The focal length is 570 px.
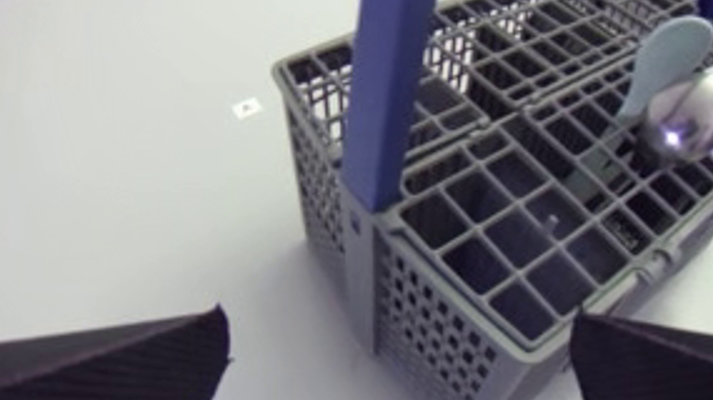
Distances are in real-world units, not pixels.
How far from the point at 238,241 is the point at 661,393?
267 millimetres

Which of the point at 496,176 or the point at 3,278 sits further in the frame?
the point at 3,278

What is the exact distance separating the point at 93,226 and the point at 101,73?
15.0 cm

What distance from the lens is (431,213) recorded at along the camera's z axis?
0.18 metres

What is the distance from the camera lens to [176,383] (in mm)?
87

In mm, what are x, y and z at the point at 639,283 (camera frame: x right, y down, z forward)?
(88, 27, 160)

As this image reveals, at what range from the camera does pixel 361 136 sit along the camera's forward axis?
15.9 cm

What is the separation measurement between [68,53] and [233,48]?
14.9 cm

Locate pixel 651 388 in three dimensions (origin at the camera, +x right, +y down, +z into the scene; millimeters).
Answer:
(41, 27, 69)

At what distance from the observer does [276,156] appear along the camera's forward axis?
1.149 ft

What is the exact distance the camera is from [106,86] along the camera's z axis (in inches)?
15.60

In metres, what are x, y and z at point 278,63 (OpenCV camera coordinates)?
(-0.031, -0.053, 0.217)

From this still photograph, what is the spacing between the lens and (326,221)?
24.6 centimetres

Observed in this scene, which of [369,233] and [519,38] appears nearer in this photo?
[369,233]

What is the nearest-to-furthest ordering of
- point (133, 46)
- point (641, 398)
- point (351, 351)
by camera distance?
1. point (641, 398)
2. point (351, 351)
3. point (133, 46)

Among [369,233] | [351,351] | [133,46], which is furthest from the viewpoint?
[133,46]

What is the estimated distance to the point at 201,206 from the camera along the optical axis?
0.33 meters

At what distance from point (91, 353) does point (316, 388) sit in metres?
0.21

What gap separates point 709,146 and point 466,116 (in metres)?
0.09

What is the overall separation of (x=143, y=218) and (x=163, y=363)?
0.841ft

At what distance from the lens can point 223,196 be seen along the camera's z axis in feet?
1.09

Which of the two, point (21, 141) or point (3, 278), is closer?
point (3, 278)

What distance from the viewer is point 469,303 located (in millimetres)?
156
